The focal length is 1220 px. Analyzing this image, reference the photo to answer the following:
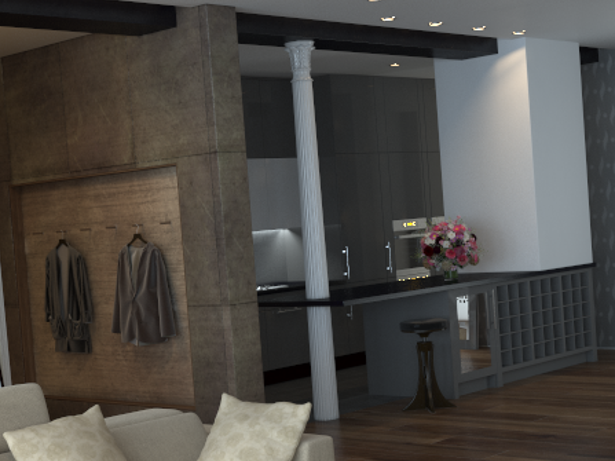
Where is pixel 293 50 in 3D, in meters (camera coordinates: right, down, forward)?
(-0.11, -1.37, 9.33)

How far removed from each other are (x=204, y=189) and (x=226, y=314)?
0.84 meters

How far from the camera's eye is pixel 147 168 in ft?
27.8

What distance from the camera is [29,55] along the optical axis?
9.30m

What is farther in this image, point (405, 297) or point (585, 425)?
point (405, 297)

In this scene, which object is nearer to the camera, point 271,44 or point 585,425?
point 585,425

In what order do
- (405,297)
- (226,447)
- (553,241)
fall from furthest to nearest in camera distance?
(553,241) → (405,297) → (226,447)

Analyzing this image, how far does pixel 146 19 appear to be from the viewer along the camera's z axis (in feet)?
26.2

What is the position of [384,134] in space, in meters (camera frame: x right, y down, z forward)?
(0.81, -1.01, 13.00)

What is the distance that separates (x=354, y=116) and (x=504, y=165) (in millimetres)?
2102

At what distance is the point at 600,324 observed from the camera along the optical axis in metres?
12.6

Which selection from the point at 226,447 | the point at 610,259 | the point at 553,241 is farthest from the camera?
the point at 610,259

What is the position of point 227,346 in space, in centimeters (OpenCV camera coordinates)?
(-53, 76, 803)

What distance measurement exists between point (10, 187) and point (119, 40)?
1.75m

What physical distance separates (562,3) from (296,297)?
2.99 meters

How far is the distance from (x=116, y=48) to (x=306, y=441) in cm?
421

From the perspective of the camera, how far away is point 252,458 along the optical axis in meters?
5.20

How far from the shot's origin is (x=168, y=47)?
27.1ft

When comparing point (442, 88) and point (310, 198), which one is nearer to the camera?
point (310, 198)

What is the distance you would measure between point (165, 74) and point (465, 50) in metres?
3.39

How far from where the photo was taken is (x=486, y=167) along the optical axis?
11213 mm

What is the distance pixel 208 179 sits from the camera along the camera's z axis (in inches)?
318

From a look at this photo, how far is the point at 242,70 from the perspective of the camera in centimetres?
1164
